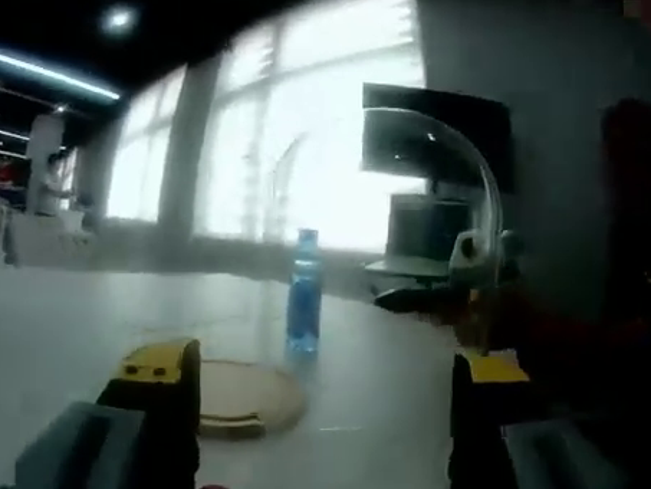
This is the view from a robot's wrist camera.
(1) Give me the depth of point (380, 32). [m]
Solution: ~1.57 m.
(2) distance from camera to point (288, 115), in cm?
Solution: ~193 cm.
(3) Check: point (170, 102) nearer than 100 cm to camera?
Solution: No.
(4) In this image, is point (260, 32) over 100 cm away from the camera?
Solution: Yes.
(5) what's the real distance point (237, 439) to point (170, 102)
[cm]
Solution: ~338 cm.
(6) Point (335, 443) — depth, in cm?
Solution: ~25 cm.
